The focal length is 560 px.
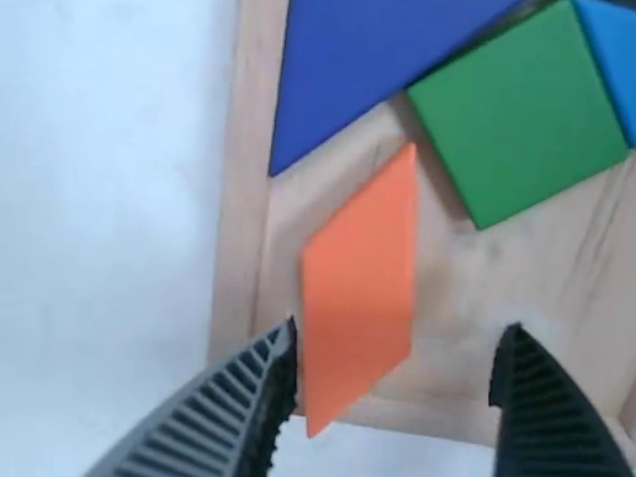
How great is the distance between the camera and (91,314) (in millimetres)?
146

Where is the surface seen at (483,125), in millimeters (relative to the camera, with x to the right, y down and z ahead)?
(33, -23, 112)

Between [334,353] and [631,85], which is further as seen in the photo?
[334,353]

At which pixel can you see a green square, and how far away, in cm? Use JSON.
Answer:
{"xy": [515, 111], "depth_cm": 11.1}

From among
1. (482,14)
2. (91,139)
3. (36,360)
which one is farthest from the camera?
(36,360)

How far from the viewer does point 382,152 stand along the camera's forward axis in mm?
125

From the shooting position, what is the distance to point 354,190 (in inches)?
4.99

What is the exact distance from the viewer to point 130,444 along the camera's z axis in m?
0.091

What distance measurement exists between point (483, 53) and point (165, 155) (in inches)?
2.85

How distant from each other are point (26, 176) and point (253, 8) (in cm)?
6.7

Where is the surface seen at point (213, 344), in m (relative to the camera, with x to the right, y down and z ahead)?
(-0.027, 0.028, 0.146)

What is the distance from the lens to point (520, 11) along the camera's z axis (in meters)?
0.109

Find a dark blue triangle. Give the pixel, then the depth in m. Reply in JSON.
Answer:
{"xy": [367, 31], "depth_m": 0.108}

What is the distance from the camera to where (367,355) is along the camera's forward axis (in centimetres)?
13.1

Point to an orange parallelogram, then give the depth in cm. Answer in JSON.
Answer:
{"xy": [362, 284], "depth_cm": 12.6}

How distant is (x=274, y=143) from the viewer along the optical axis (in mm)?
119

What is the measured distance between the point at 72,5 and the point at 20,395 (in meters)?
0.105

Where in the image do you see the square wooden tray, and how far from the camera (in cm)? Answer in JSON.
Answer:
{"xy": [237, 191], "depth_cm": 12.6}

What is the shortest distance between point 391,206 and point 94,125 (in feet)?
0.227

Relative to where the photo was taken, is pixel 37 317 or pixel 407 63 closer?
pixel 407 63

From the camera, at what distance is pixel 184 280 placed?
5.55 inches
